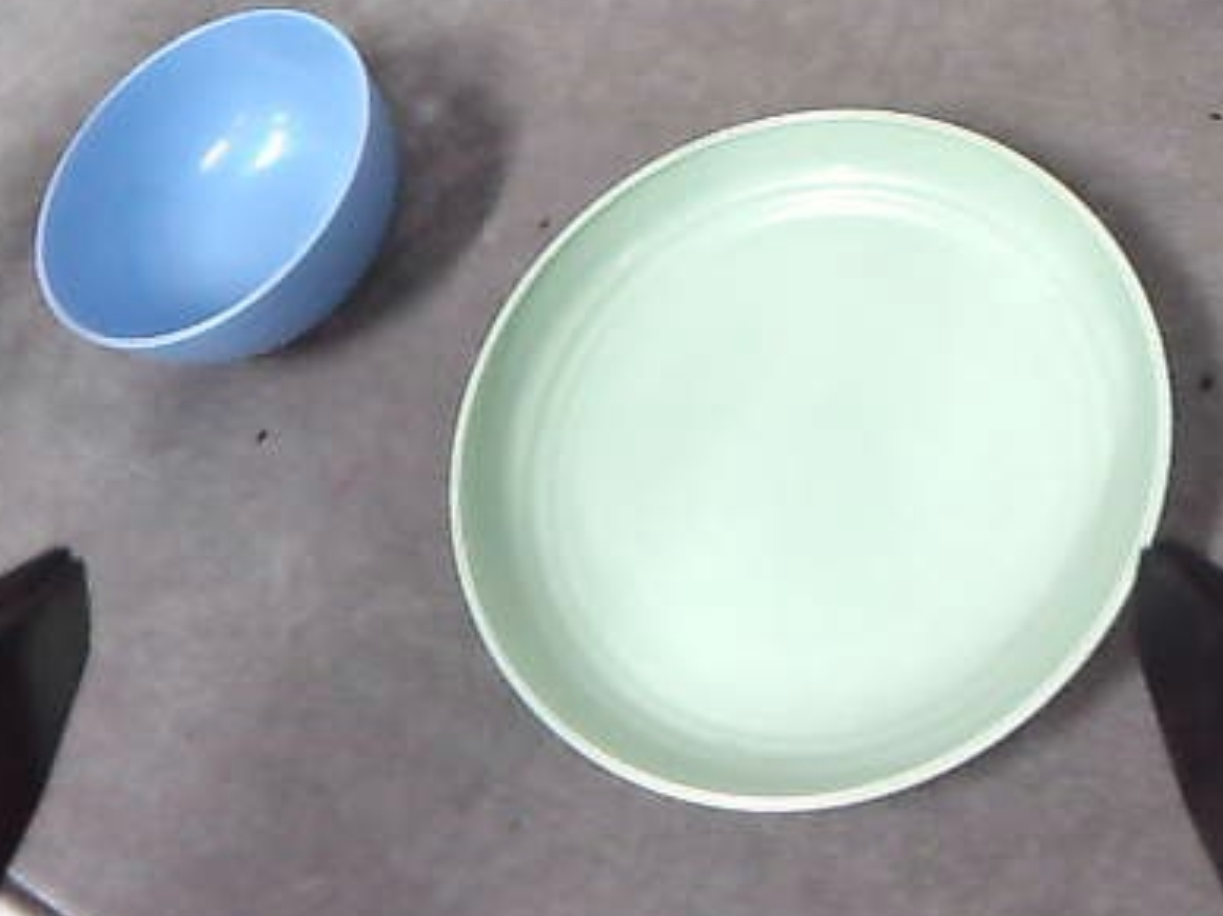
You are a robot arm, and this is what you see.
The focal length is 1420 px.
How wide must the gripper open to fit around the plate? [inches]
8 inches
Who's farther from the camera here, the bowl @ <216, 213> or the plate?
the bowl
